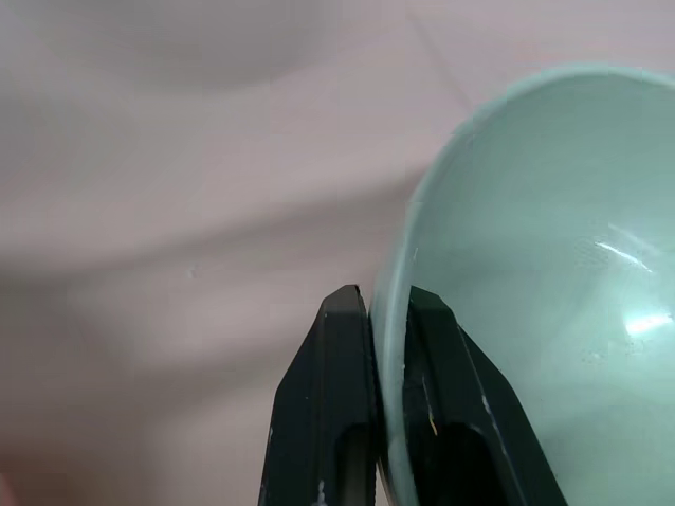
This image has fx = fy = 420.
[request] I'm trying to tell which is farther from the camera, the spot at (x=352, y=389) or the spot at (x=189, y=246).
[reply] spot at (x=189, y=246)
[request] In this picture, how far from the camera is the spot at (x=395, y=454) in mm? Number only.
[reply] 62
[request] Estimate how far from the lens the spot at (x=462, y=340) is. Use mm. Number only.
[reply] 69
